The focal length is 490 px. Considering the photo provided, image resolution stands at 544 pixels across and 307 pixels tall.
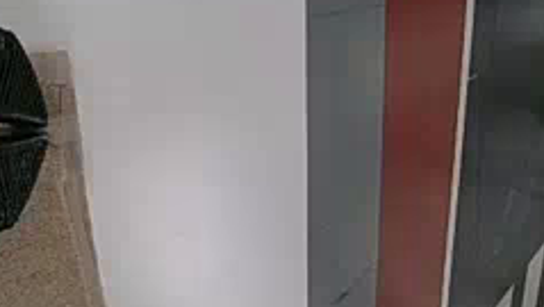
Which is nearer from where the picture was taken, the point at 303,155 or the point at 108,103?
the point at 108,103

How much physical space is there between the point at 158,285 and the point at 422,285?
289.7 centimetres

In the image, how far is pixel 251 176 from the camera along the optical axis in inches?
14.70

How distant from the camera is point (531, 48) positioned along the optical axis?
3726 mm

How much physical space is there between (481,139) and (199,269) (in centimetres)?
324.3

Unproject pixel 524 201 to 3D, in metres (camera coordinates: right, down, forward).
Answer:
(2.085, 0.391, 4.406)

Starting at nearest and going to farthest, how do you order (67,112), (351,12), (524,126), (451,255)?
1. (67,112)
2. (351,12)
3. (451,255)
4. (524,126)

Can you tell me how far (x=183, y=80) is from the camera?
0.304 metres

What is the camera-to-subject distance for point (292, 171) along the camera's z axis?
413 mm

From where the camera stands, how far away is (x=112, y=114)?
0.271 m

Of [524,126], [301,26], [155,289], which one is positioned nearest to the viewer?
[155,289]

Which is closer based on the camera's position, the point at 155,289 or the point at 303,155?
the point at 155,289

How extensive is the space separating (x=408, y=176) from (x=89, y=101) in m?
2.415

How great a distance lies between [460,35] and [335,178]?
1.251 m

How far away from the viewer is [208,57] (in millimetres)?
315

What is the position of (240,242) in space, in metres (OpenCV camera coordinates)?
(-0.026, 0.067, 0.380)

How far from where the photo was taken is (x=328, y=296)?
2.171 m

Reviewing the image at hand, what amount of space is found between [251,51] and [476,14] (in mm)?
2811

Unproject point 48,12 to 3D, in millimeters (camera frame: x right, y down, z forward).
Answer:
(-110, -70, 229)

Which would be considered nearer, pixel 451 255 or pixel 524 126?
pixel 451 255

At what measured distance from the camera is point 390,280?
8.653 ft

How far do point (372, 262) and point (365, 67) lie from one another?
3.135 feet

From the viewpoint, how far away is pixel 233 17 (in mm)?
325
